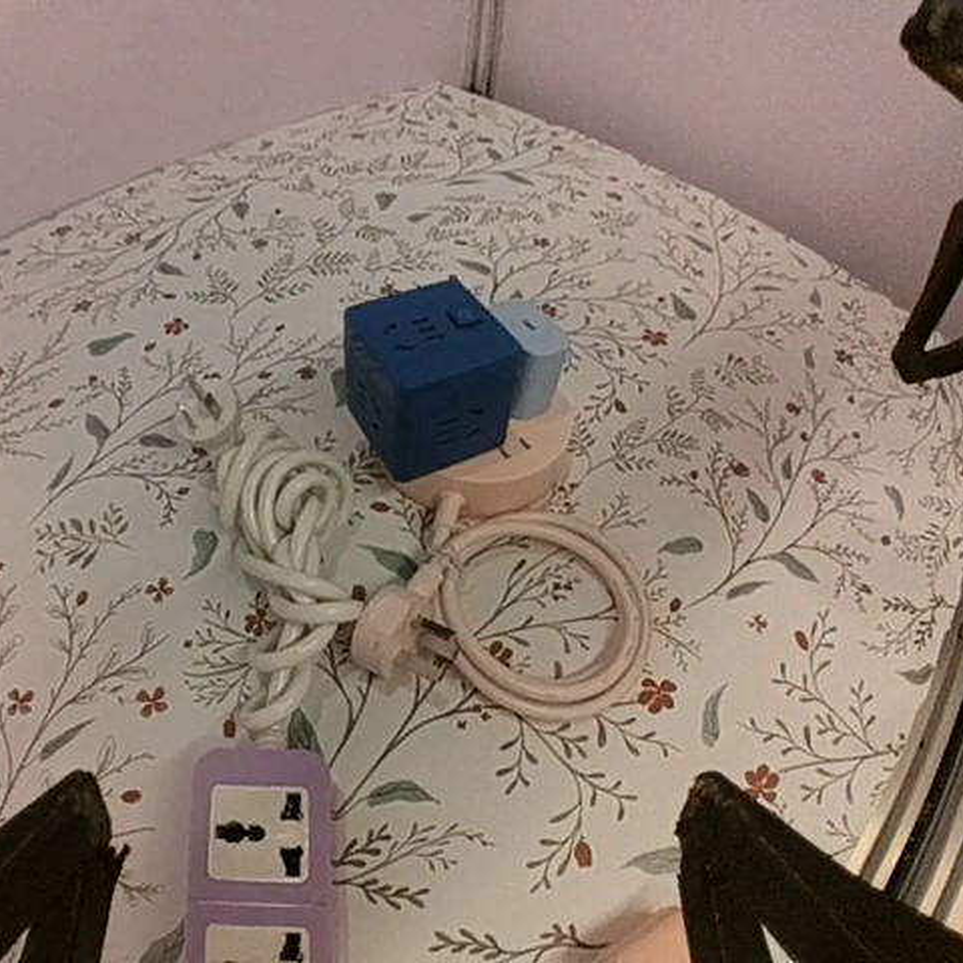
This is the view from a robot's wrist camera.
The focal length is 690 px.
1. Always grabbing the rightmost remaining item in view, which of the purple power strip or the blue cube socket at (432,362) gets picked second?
the purple power strip
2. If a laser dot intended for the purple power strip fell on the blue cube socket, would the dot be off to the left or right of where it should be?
right
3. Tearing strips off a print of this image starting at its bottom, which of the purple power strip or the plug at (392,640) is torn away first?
the purple power strip
